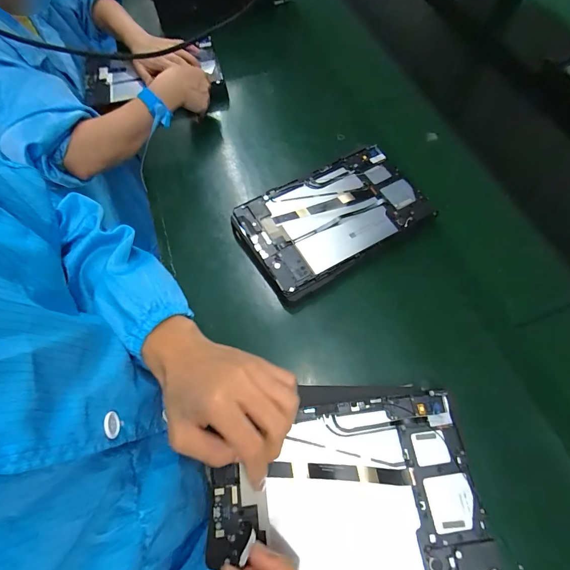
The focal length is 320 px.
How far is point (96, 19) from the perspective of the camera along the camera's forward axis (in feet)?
1.95

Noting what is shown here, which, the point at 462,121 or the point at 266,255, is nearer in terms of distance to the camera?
the point at 266,255

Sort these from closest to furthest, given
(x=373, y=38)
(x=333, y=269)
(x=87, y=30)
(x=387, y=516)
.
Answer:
1. (x=387, y=516)
2. (x=333, y=269)
3. (x=87, y=30)
4. (x=373, y=38)

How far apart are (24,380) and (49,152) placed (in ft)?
1.11

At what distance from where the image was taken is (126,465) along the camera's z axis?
274 mm

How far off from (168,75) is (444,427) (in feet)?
1.92

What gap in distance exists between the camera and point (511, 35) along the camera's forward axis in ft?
2.83

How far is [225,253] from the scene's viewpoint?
451 mm

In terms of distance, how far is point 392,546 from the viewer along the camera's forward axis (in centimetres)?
28.8

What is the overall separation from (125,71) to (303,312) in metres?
0.57

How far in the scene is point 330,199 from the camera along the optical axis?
448 mm

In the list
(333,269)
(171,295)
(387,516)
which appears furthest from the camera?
(333,269)

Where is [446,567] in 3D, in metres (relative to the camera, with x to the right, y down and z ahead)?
(0.137, 0.238, 0.277)

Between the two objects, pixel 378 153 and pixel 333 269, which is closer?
pixel 333 269

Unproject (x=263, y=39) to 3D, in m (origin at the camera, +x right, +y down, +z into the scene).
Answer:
(-0.056, -0.646, 0.834)

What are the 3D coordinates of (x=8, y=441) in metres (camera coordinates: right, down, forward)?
(-0.149, 0.084, 0.178)

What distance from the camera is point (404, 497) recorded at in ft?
0.98

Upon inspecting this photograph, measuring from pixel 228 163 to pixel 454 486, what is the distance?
520 millimetres

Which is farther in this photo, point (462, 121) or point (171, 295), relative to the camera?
point (462, 121)

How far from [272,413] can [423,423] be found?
164mm

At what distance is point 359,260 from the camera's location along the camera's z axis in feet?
1.34

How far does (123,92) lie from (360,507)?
707 millimetres

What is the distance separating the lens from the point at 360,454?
0.32 m
